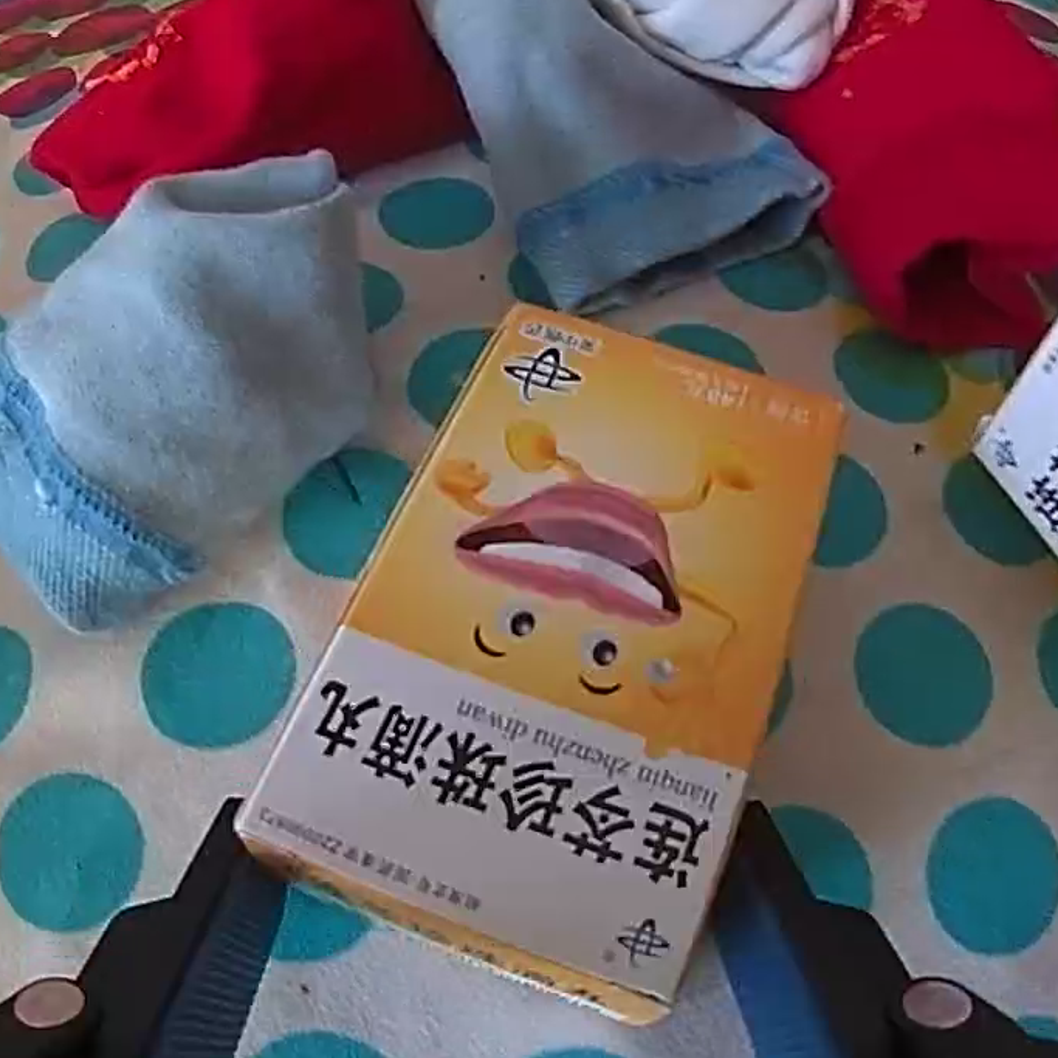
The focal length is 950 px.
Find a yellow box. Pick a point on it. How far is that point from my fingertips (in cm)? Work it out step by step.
Where the fingertips would meet: pixel (488, 809), depth ≈ 13.1 cm
Yellow box: pixel (519, 741), depth ≈ 10.4 cm
Forward = object depth − fingertip depth = 10.4 − 13.1 = -2.7 cm
Right of the fingertips ≈ 0.3 cm
Down from the fingertips ≈ -1.5 cm
Distance = √(forward² + right² + down²) = √((-2.7)² + 0.3² + (-1.5)²) = 3.1 cm
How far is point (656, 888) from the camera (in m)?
0.095
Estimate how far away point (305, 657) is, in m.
0.144
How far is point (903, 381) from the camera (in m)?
0.172
